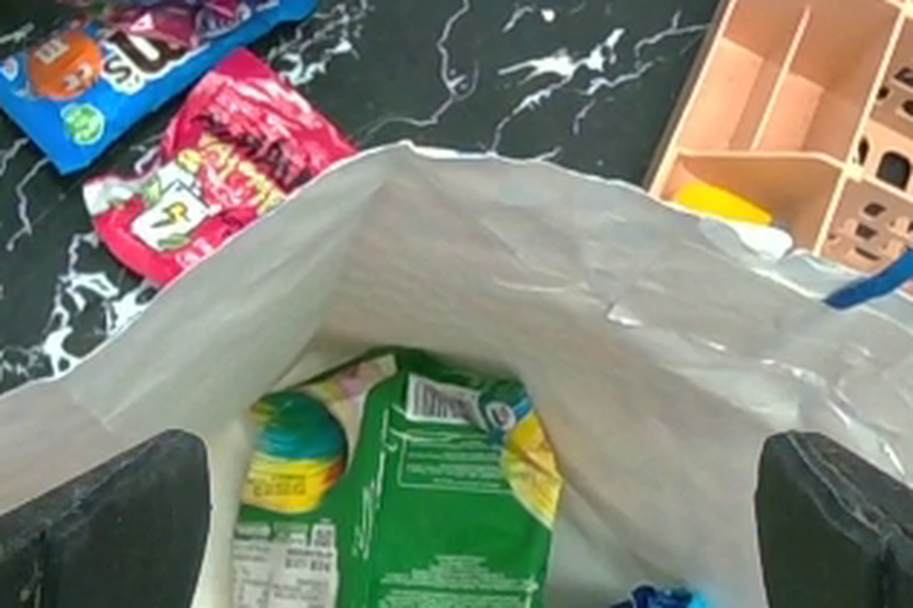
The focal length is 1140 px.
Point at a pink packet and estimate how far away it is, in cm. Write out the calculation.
Pixel: (246, 139)
Endpoints: (104, 238), (301, 97)
Apparent size = sqrt((301 - 104)**2 + (238 - 97)**2) = 242 px
True size ~ 10.1 cm
Distance = focal length * true size / apparent size = 1140 * 10.1 / 242 = 47.6 cm
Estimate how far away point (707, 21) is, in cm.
54.8
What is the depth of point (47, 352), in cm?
45.3
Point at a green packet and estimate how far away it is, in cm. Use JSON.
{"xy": [401, 488], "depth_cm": 40.7}
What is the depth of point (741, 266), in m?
0.239
